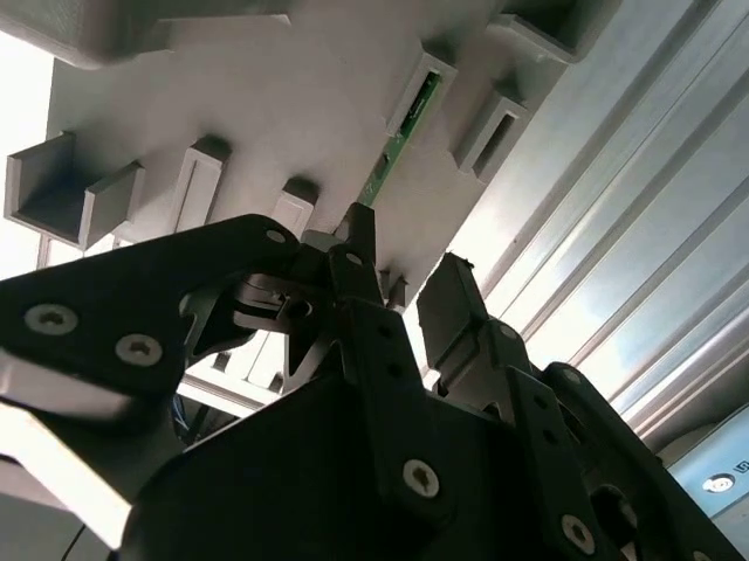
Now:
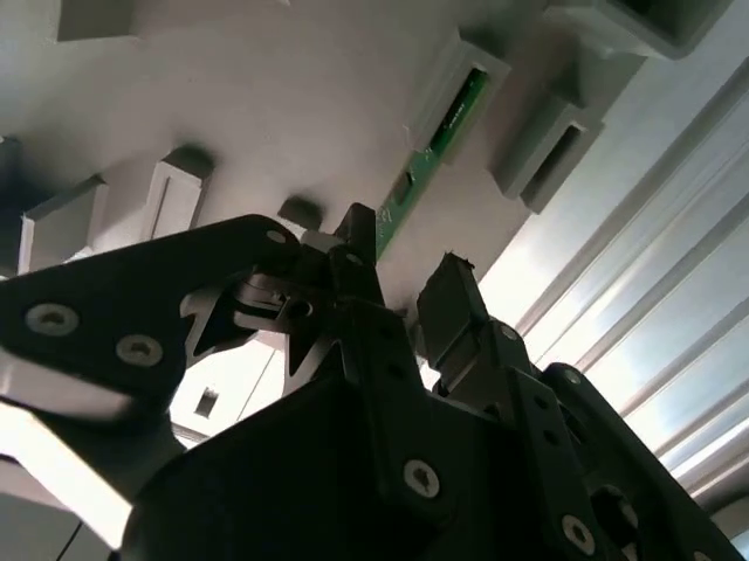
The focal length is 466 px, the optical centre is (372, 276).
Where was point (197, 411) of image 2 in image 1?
[214, 367]
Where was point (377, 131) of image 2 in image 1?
[360, 121]
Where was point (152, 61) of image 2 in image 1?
[183, 69]
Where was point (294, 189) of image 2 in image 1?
[295, 170]
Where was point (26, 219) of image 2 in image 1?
[87, 194]
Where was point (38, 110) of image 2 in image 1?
[91, 109]
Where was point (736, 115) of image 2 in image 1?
[644, 105]
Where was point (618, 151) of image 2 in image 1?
[554, 135]
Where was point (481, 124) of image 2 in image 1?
[442, 115]
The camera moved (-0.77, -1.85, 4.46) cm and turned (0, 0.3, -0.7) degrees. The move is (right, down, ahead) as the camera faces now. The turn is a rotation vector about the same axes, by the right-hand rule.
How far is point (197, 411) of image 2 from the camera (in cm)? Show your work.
Match in image 1: (214, 367)
Lens distortion: small
Corrected for the turn = (214, 367) rotated by (0, -0.3, 0.7) degrees = (210, 365)
Parallax in y = 365 - 411 = -46 px
Pixels from centre = 365 - 276 = 89 px
Depth = (focal length * move down - pixels from centre * move ahead) / parallax = (466 * (-1.85) - 89 * 4.46) / (-46) = (-862.1 - 396.94) / (-46) = -1259.04 / (-46) = 27.4 cm
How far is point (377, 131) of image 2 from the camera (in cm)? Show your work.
Match in image 1: (360, 121)
Lens distortion: small
Corrected for the turn = (360, 121) rotated by (0, -0.3, 0.7) degrees = (359, 121)
Parallax in x = 359 - 377 = -18 px
Pixels from centre = 359 - 372 = -13 px
Depth = (focal length * move right - pixels from centre * move ahead) / parallax = (466 * (-0.77) - (-13) * 4.46) / (-18) = (-358.82 - (-57.98)) / (-18) = -300.84 / (-18) = 16.7 cm
